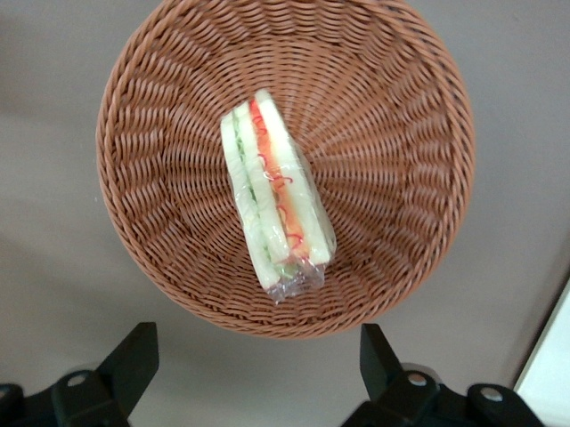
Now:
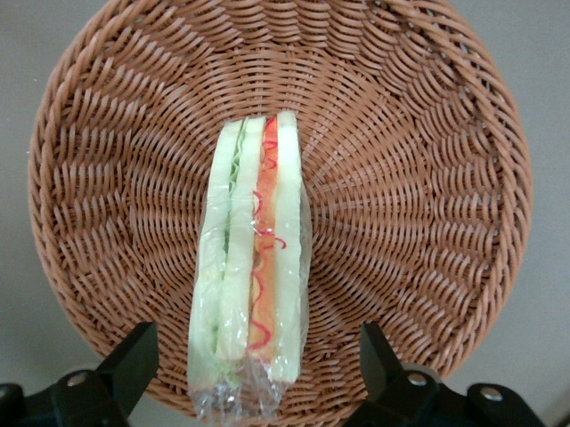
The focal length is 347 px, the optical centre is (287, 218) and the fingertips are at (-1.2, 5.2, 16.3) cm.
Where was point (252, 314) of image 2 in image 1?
[286, 231]
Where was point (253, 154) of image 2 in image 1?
[248, 130]
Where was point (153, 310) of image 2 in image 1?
[226, 275]
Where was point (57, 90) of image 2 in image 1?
[104, 142]
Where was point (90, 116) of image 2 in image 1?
[130, 153]
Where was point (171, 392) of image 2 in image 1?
[260, 325]
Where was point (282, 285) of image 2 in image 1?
[298, 204]
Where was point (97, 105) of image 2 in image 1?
[131, 143]
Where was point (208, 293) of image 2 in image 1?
[253, 227]
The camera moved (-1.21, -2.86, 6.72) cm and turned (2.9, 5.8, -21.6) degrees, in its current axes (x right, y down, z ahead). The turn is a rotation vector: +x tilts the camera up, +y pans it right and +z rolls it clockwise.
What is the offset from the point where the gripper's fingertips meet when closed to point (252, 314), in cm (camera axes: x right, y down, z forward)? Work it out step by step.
Match in image 1: (286, 231)
Lens distortion: small
With the camera's turn undone = (286, 231) rotated by (-2.9, -5.8, 21.6) degrees = (243, 240)
Shift in y = 240 − 314 = -74 px
Pixels from centre = 240 − 218 = 22 px
Depth = (focal length × move down − pixels from centre × move ahead) / shift = (347 × (-2.86) − 22 × 6.72) / (-74) = (-992.42 − 147.84) / (-74) = -1140.26 / (-74) = 15.4 cm
Right of the camera = (x − centre x) × depth / focal length = (252 − 287) × 15.4 / 347 = -1.6 cm
Down from the camera = (y − centre y) × depth / focal length = (314 − 218) × 15.4 / 347 = 4.3 cm
Offset = (right, down, depth) − fingertips = (-1.6, 4.3, 15.4) − (-1.2, 5.2, 16.3) = (-0.4, -0.9, -0.9) cm
If I closed now, would that point be between the fingertips? maybe
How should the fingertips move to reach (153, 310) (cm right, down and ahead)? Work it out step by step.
Match in image 1: (226, 275)
Lens distortion: small
With the camera's turn undone = (226, 275) rotated by (-2.9, -5.8, 21.6) degrees = (168, 260)
Shift in y = 260 − 310 = -50 px
Pixels from centre = 260 − 218 = 42 px
Depth = (focal length × move down − pixels from centre × move ahead) / shift = (347 × (-2.86) − 42 × 6.72) / (-50) = (-992.42 − 282.24) / (-50) = -1274.66 / (-50) = 25.5 cm
Right of the camera = (x − centre x) × depth / focal length = (153 − 287) × 25.5 / 347 = -9.8 cm
Down from the camera = (y − centre y) × depth / focal length = (310 − 218) × 25.5 / 347 = 6.8 cm
Offset = (right, down, depth) − fingertips = (-9.8, 6.8, 25.5) − (-1.2, 5.2, 16.3) = (-8.6, 1.6, 9.2) cm
If I closed now, would that point be between the fingertips? no
